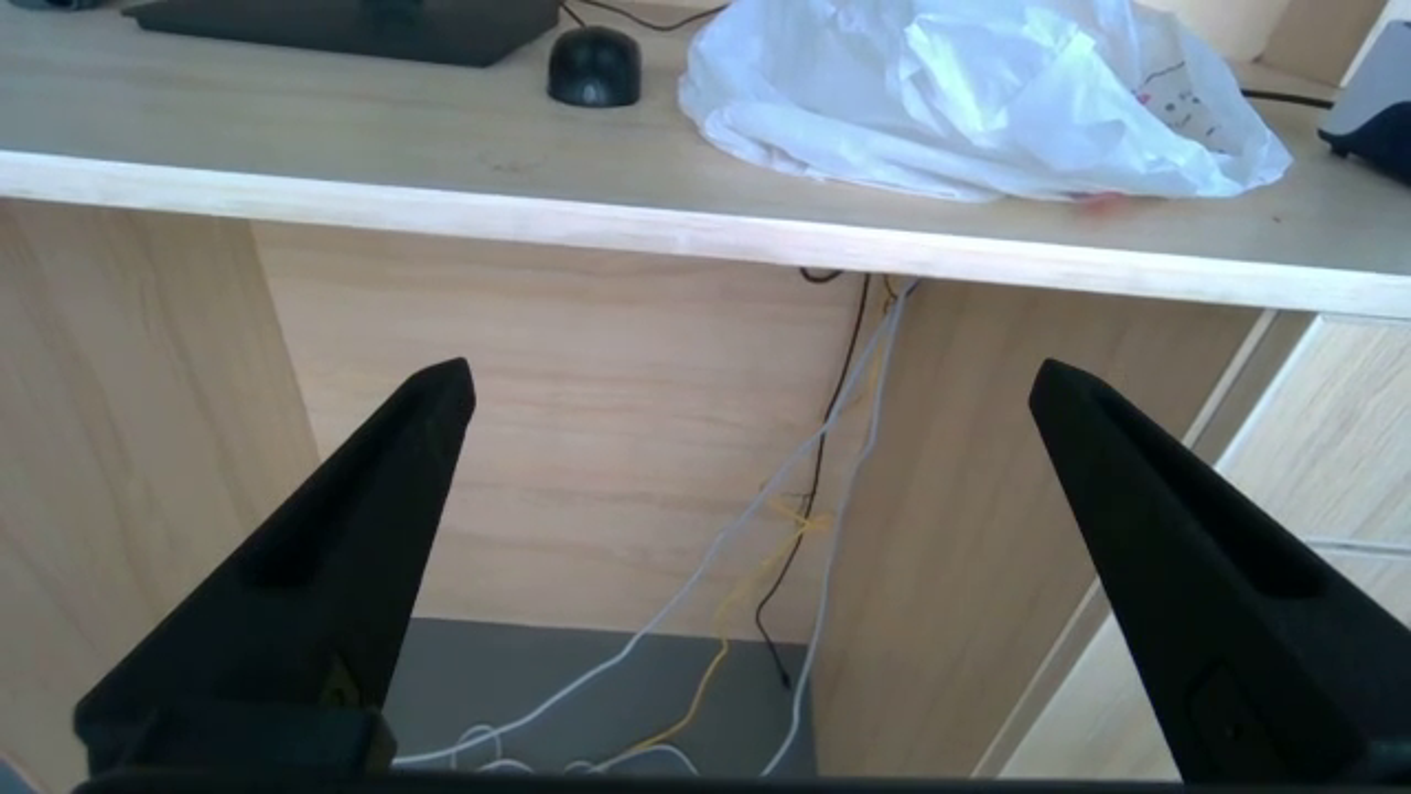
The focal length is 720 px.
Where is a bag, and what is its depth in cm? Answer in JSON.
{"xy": [966, 100], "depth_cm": 25.0}
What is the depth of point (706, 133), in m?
0.330
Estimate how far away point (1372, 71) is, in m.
0.400
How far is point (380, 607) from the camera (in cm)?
9.3
